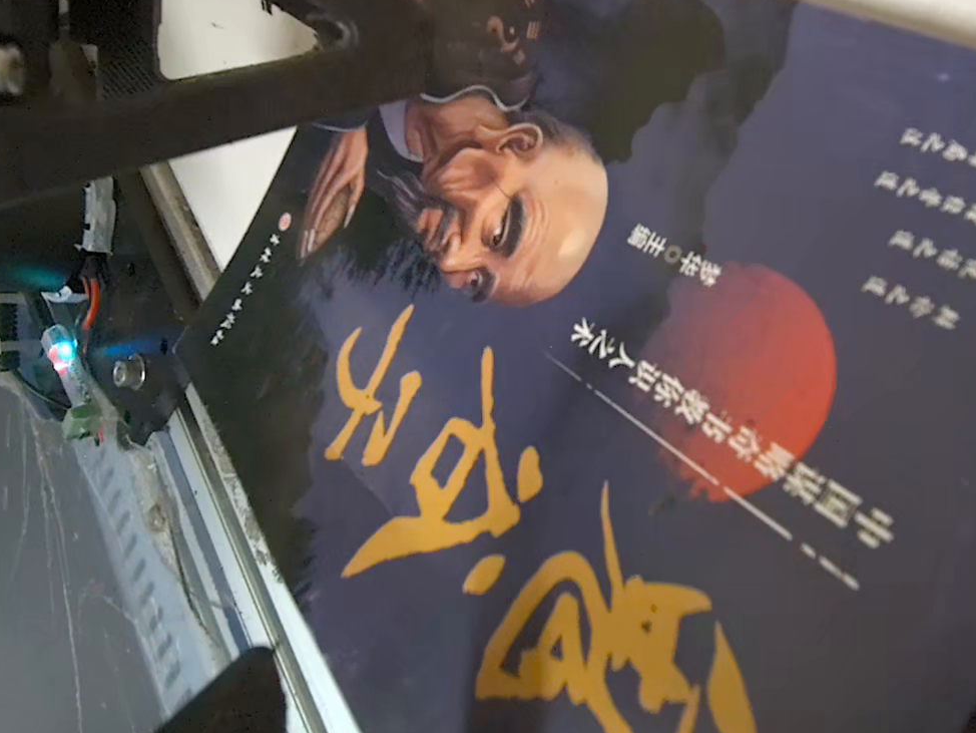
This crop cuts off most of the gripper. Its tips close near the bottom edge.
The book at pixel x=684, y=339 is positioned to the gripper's right.
